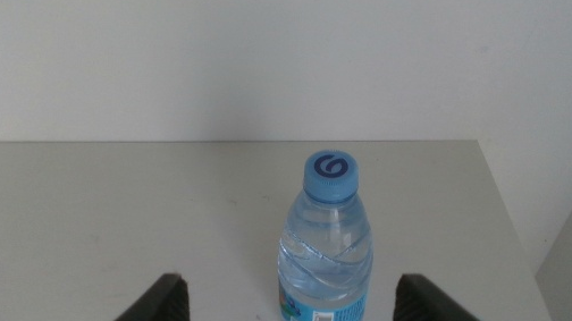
Work out how far the point at column 503, row 235 is from the camera's viewpoint. I need it in m. approx. 0.471 m
Measure the straight-line distance from the point at column 74, row 169 to the point at column 292, row 285. I need it in m. approx. 0.300 m
Tell me the distance from the viewpoint to the point at column 545, row 72. I need it in m. approx. 0.514 m
What is the distance between the camera and the point at column 242, row 276? I need it in m. approx. 0.435 m
What distance is the point at column 292, row 285 from the camera at? I need it in m. approx. 0.343 m
Quick sanity check: the point at column 234, row 231 more than 0.32 m out from the camera? Answer yes or no. yes
